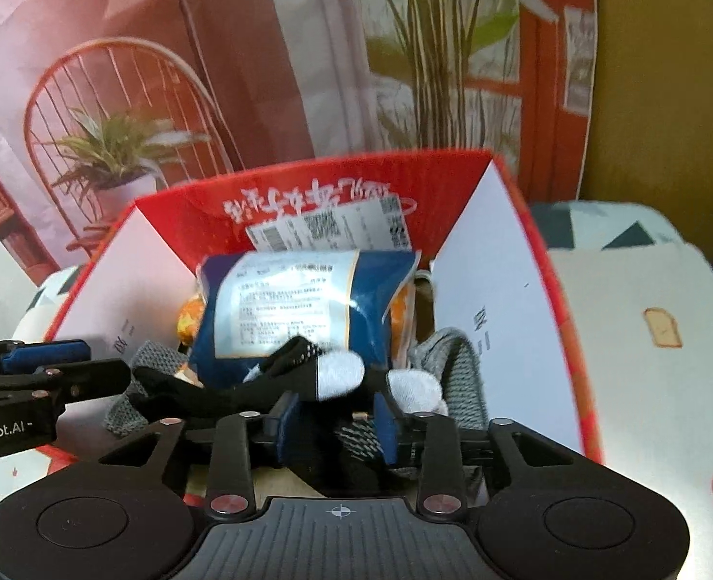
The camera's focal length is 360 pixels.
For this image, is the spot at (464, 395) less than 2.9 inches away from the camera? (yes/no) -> no
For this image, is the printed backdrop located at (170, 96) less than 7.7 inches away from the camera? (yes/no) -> no
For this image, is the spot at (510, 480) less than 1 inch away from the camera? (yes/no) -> no
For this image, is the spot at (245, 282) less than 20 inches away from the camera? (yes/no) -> yes
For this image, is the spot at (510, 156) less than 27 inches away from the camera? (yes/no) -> yes
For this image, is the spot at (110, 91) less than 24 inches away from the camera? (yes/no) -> yes
